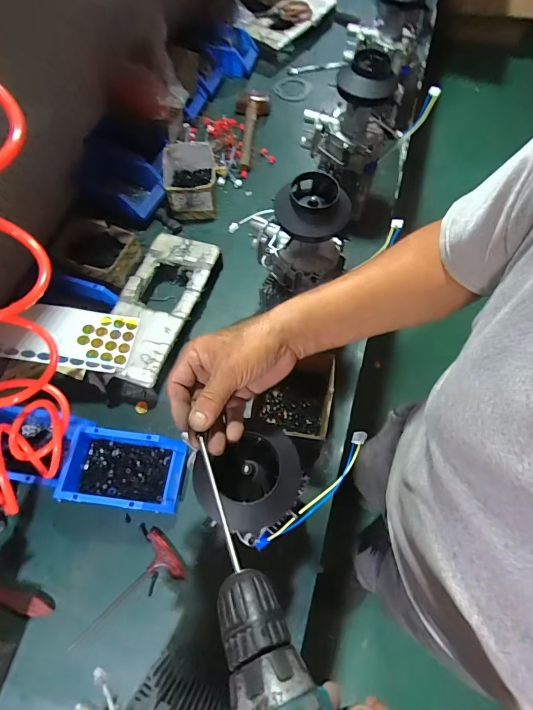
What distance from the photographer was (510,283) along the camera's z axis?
24.5cm

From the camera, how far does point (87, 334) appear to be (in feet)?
2.395

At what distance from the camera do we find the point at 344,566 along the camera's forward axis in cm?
120.4

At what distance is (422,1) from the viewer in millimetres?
814

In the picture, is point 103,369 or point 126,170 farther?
point 126,170

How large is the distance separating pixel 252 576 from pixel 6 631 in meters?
0.576

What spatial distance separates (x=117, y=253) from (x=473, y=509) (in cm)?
80.4

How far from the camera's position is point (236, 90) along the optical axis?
114.8cm

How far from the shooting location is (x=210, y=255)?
823 mm

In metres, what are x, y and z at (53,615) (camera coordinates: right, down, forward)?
(-0.327, 0.399, 0.609)

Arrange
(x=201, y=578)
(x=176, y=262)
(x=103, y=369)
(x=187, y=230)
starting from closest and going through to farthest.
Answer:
(x=201, y=578), (x=103, y=369), (x=176, y=262), (x=187, y=230)

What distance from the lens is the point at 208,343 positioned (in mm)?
374

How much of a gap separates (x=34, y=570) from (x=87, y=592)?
96mm

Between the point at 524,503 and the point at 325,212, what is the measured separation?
40.6cm

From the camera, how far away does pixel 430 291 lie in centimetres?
38.7

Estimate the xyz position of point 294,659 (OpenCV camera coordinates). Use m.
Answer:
(0.016, 0.178, 0.230)

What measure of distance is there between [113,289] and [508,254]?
719mm

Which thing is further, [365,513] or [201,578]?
[365,513]

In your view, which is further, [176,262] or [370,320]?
[176,262]

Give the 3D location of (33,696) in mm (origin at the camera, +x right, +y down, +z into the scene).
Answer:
(-335, 491, 572)

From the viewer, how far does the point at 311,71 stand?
47.41 inches

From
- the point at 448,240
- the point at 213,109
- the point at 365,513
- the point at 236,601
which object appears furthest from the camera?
the point at 365,513

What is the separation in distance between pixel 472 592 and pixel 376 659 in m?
1.148
